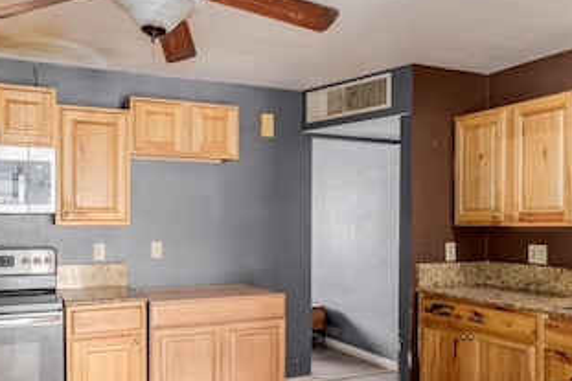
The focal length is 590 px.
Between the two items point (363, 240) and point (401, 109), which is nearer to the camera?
point (401, 109)

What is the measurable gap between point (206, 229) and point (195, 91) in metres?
1.05

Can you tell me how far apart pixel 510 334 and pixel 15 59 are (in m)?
3.50

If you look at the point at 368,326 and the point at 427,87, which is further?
the point at 368,326

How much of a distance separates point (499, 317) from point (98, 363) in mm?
2357

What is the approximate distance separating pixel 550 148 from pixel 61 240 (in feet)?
10.2

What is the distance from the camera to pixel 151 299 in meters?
3.67

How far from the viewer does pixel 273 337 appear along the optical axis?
13.2ft

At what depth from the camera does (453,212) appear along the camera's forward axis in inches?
168

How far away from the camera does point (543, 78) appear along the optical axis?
3.99 m

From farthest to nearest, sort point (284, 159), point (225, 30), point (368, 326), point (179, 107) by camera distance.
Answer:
point (368, 326)
point (284, 159)
point (179, 107)
point (225, 30)

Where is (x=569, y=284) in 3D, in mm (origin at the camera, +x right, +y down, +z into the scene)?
(1753, 589, 3770)

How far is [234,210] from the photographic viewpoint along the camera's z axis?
182 inches

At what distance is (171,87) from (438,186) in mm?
2058

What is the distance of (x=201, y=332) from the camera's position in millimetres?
3743

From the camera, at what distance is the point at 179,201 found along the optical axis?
440 cm

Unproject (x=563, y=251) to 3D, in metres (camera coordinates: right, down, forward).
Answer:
(1.75, 0.39, 3.85)

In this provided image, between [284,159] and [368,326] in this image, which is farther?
[368,326]

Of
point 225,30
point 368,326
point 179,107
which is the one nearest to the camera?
point 225,30

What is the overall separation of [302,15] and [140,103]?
6.53ft

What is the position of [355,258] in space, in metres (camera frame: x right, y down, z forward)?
(0.70, 0.70, 6.02)

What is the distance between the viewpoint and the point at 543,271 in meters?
3.95

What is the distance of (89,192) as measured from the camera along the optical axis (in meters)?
3.68
